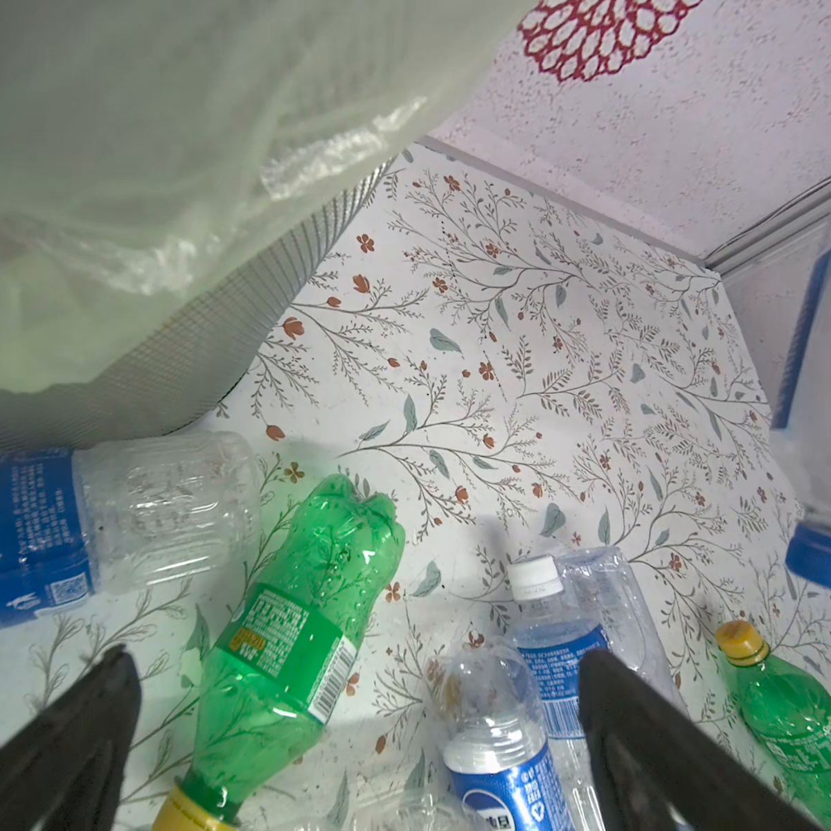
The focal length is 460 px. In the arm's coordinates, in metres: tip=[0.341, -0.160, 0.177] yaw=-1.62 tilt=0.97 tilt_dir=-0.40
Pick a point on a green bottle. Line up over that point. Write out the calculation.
Green bottle: at (307, 611)
Where the gripper would land: (245, 654)
Gap right in the image ≈ 0.024 m
Gap up in the image ≈ 0.015 m
Image right, in the arm's axes = (cos(yaw), sin(yaw)) = (cos(-1.62), sin(-1.62)) = (-0.049, -0.999)
Image up, in the arm's axes = (-sin(yaw), cos(yaw)) = (0.999, -0.049)
Move = gap right × image right + gap up × image up = 0.024 × (-0.049, -0.999) + 0.015 × (0.999, -0.049) = (0.014, -0.025) m
New position = tip + move = (0.341, -0.160) + (0.014, -0.025) = (0.355, -0.185) m
Distance to move = √(0.014² + (-0.025)²) = 0.029 m
Lined up before the move (within 0.02 m)? 0.029 ≥ 0.02, so no
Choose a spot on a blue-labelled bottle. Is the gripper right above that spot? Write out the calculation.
Blue-labelled bottle: at (27, 532)
Where the gripper would land: (245, 654)
Gap right in the image ≈ -0.084 m
Gap up in the image ≈ 0.039 m
Image right, in the arm's axes = (cos(yaw), sin(yaw)) = (cos(-1.62), sin(-1.62)) = (-0.049, -0.999)
Image up, in the arm's axes = (-sin(yaw), cos(yaw)) = (0.999, -0.049)
Move = gap right × image right + gap up × image up = -0.084 × (-0.049, -0.999) + 0.039 × (0.999, -0.049) = (0.043, 0.082) m
New position = tip + move = (0.341, -0.160) + (0.043, 0.082) = (0.384, -0.078) m
Distance to move = √(0.043² + 0.082²) = 0.093 m
Lined up (within 0.02 m)? 0.093 ≥ 0.02, so no
